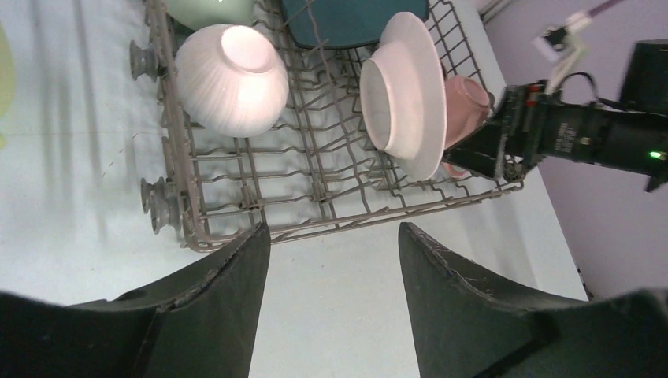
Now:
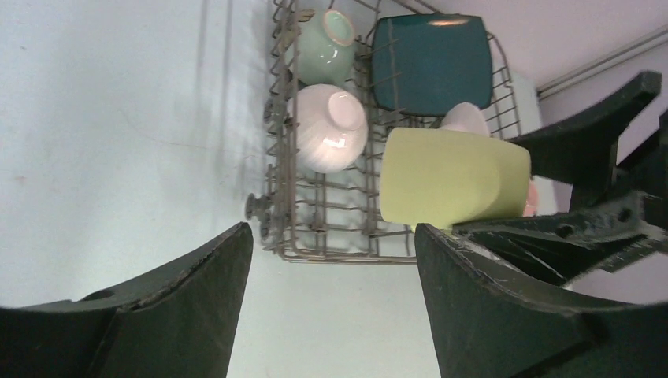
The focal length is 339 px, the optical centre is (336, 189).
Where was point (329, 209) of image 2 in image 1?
[262, 180]
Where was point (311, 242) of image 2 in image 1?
[246, 223]
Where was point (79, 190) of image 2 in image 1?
out of view
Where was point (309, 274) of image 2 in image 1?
hidden
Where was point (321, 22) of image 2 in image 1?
out of view
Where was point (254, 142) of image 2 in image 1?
[143, 115]
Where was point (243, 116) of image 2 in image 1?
[119, 85]
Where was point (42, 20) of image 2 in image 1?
out of view
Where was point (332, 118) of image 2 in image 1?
[231, 61]
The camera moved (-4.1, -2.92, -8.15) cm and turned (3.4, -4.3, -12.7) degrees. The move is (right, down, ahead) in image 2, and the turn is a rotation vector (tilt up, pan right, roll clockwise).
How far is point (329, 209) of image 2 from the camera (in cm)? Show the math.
In image 1: (262, 180)
Lens distortion: small
With the camera's turn undone = (262, 180) rotated by (-3.4, 4.3, 12.7) degrees = (290, 187)
Parallax in x = 290 - 329 = -39 px
Pixels from centre = 290 - 336 = -46 px
Depth = (focal length · move right - pixels from centre · move ahead) / parallax = (339 · (-4.1) - (-46) · (-8.15)) / (-39) = (-1389.9 - 374.9) / (-39) = -1764.8 / (-39) = 45.3 cm
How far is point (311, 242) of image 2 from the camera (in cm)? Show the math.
In image 1: (246, 223)
Lens distortion: small
With the camera's turn undone = (246, 223) rotated by (-3.4, 4.3, 12.7) degrees = (265, 225)
Parallax in x = 265 - 311 = -46 px
Pixels from centre = 265 - 336 = -71 px
Depth = (focal length · move right - pixels from centre · move ahead) / parallax = (339 · (-4.1) - (-71) · (-8.15)) / (-46) = (-1389.9 - 578.65) / (-46) = -1968.55 / (-46) = 42.8 cm
